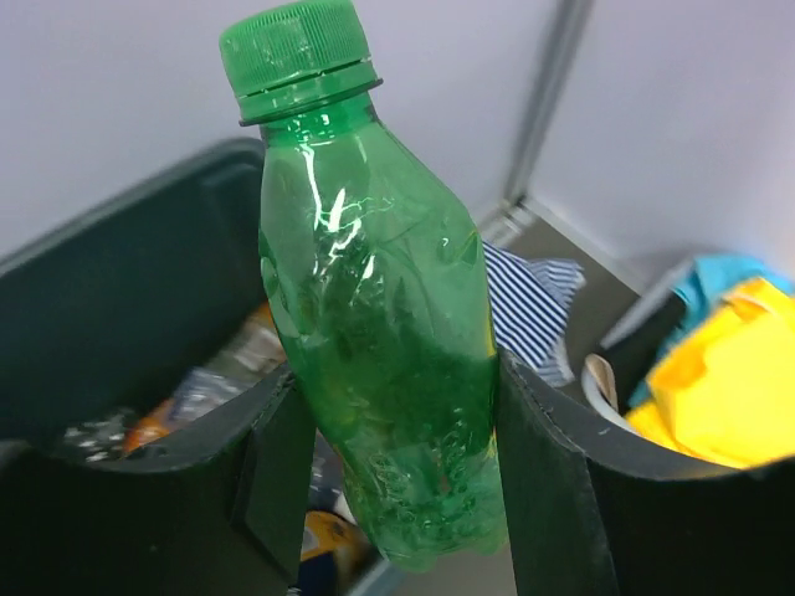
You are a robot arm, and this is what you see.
green plastic bottle in frame = yep
pixel of the bin = (137, 248)
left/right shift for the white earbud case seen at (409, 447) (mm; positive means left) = no white earbud case visible
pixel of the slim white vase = not in this picture
